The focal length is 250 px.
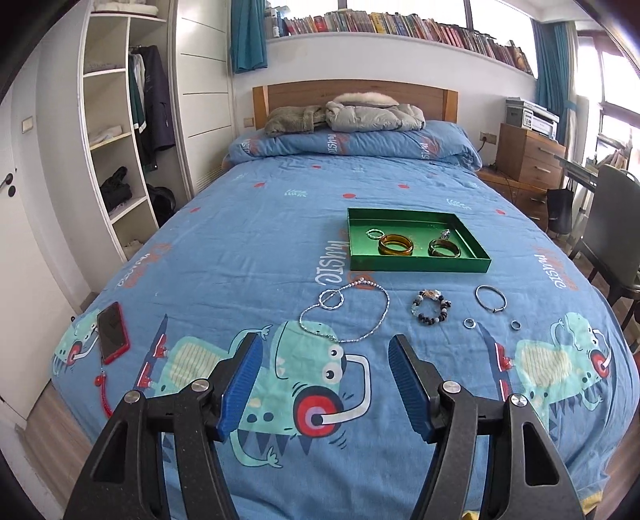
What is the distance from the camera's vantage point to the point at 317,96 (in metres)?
1.476

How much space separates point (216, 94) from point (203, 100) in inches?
7.63

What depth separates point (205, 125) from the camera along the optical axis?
1323mm

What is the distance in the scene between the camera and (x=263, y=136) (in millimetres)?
1289

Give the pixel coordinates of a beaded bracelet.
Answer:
(431, 307)

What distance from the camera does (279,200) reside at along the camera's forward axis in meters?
0.762

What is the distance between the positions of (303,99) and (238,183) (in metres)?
1.061

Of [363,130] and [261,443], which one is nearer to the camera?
[261,443]

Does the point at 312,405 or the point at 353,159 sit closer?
the point at 312,405

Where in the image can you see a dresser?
(528, 156)

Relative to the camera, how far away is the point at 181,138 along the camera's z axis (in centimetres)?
113.3

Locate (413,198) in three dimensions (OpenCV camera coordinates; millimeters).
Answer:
(292, -247, 757)

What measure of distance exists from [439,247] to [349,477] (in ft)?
1.587

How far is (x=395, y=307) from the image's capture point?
385 millimetres

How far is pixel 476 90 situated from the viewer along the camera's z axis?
126.5 cm

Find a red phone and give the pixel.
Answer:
(113, 332)

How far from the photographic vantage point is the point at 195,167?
4.351 feet

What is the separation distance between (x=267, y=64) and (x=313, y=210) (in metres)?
1.594

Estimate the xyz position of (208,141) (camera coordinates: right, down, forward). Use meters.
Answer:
(-0.812, -0.909, 1.400)

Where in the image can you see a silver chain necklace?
(348,314)

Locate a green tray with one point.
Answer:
(418, 265)

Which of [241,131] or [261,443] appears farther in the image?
[241,131]

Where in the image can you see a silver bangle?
(491, 298)
